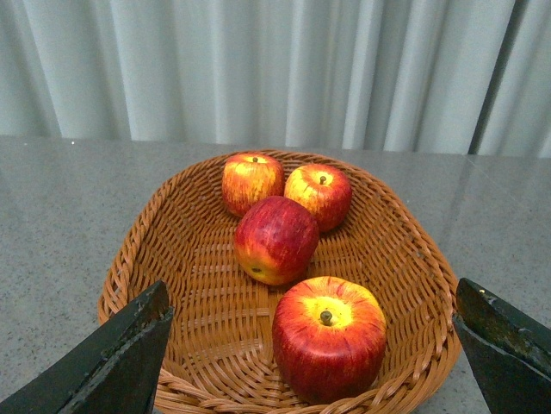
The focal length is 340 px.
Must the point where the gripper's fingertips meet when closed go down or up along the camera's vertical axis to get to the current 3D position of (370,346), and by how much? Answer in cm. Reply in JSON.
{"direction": "down", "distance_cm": 4.9}

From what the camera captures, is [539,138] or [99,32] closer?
[99,32]

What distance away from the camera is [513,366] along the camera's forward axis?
77 millimetres

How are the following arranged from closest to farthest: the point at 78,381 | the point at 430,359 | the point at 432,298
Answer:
the point at 78,381, the point at 430,359, the point at 432,298

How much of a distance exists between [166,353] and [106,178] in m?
0.361

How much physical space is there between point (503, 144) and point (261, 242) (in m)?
0.615

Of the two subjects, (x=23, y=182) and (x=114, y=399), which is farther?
(x=23, y=182)

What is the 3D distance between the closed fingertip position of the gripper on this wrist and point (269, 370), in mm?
155

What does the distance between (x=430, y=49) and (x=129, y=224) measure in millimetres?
552

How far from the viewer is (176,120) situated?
26.28 inches

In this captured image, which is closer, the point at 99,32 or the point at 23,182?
the point at 23,182

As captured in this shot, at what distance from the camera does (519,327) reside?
0.249 feet

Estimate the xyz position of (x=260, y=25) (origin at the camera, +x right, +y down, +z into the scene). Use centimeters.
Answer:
(-2.5, -31.8, 58.3)

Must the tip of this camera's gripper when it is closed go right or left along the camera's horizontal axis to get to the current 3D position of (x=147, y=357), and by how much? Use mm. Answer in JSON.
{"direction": "left", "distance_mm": 40}

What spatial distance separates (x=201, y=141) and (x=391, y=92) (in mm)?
371

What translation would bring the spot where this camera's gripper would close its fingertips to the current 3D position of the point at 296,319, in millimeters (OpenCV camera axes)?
(3, 38, 88)

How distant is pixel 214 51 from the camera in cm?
57.3

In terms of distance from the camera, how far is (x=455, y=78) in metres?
0.596

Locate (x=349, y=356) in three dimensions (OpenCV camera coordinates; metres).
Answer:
(0.038, 0.074, 0.174)

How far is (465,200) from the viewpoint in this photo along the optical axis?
1.581 ft

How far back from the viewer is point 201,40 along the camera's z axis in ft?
1.920

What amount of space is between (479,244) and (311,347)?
11.92 inches

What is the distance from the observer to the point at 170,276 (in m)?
0.287

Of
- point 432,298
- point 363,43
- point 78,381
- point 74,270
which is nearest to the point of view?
point 78,381

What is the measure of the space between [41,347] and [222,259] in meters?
0.157

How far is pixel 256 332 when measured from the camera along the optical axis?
0.844 ft

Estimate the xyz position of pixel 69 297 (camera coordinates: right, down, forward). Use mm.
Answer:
(-180, 75, 299)
